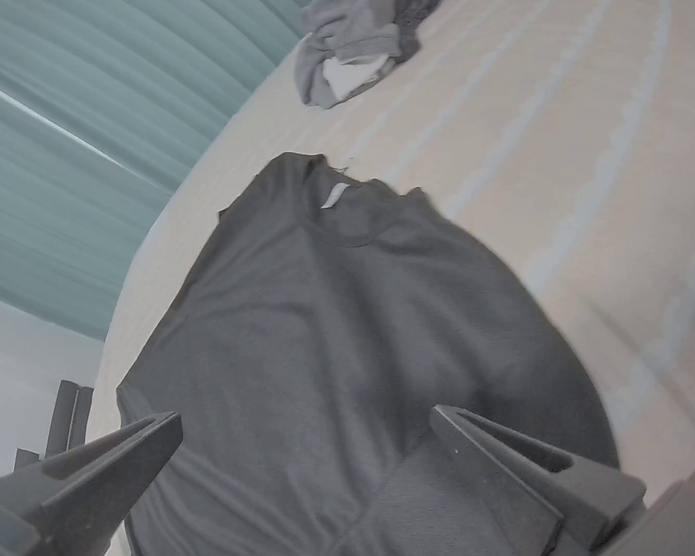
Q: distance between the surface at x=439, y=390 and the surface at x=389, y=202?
14.4 centimeters
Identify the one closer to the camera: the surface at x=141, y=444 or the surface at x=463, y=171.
the surface at x=141, y=444
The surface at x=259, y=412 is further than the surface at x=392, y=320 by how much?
2.9 centimeters
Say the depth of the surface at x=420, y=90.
27.0 centimeters
